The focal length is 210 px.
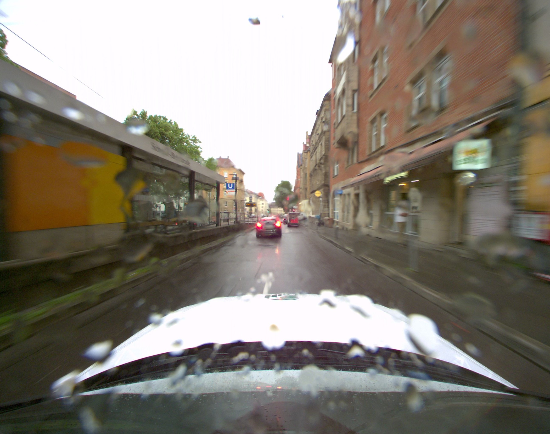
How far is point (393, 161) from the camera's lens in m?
9.11

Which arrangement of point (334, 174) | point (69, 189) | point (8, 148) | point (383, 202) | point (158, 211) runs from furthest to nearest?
point (334, 174) > point (383, 202) > point (158, 211) > point (69, 189) > point (8, 148)

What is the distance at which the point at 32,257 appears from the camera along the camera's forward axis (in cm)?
317

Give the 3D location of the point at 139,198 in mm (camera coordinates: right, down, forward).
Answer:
(-3825, -466, 5670)

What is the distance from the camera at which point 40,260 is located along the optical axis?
129 inches

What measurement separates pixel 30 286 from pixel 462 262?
8.88 meters

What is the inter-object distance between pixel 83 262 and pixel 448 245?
31.0ft

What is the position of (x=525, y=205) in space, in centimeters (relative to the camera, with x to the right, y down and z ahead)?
(510, -22, 425)

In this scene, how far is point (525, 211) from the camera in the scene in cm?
426

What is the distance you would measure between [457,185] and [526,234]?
3018 mm

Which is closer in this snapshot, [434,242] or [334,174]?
[434,242]

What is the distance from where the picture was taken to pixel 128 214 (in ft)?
16.7

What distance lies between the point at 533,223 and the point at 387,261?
2.88 m

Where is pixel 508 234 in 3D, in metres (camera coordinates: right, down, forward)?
(5.06, 0.41, 4.54)

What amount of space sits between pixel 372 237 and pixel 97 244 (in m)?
11.7

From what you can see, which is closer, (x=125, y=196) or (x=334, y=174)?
(x=125, y=196)

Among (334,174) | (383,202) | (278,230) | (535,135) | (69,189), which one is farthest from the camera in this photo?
(334,174)

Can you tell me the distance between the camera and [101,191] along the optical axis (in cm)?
434

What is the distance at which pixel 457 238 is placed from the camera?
6811 millimetres

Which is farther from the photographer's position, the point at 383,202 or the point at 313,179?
the point at 313,179

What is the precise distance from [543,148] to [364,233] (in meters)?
9.19

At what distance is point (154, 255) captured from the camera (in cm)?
608

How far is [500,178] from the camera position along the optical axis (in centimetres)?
481
